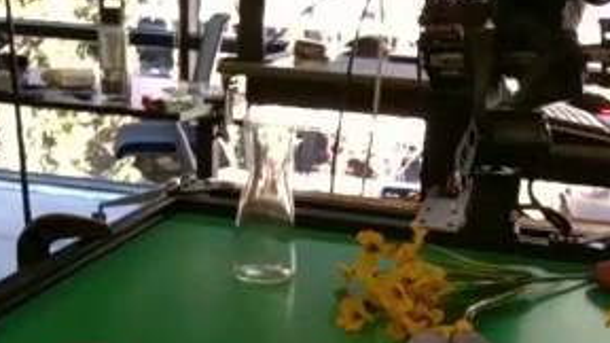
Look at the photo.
distance camera pixel (166, 339)
Answer:
Approximately 52.7 cm.
Which is the more faraway one, pixel (102, 45) or pixel (528, 58)?
Answer:
Pixel (102, 45) is the more distant one.
I need to know if pixel (257, 259) is closer than 30 cm to the camera.
Answer:
No.
Tell me the distance from the viewpoint to pixel (373, 295).
Answer:
Approximately 59.2 cm.
Does pixel (350, 219) or pixel (447, 278) sit farther from the camera?
Answer:
Pixel (350, 219) sits farther back.
